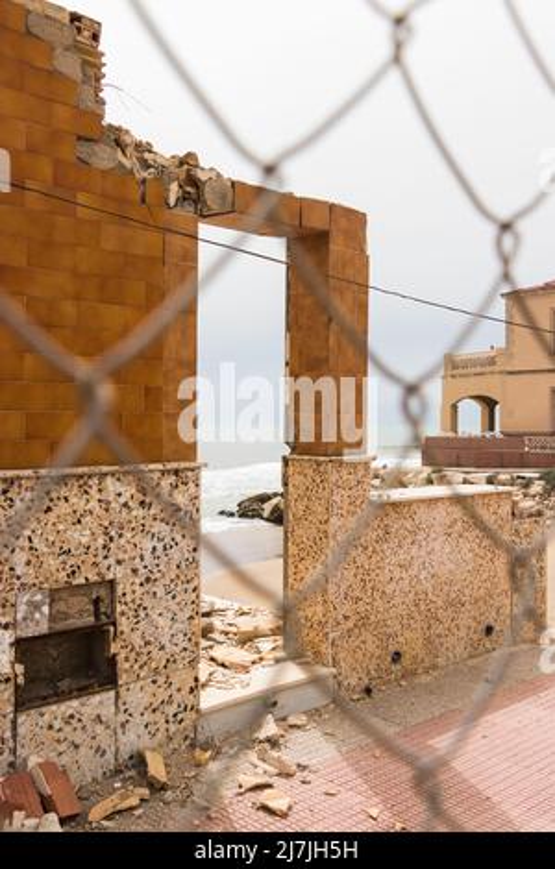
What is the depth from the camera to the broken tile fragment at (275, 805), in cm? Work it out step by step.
Opposite edges: (260, 794), (291, 810)
Real span across the view ≈ 20.2 cm
Span in pixels = sqrt((291 - 260)^2 + (810 - 794)^2) = 35 px
Focal length ≈ 790 px
Distance from the camera = focal length * real span / span in pixels = 790 * 20.2 / 35 = 455.9 cm
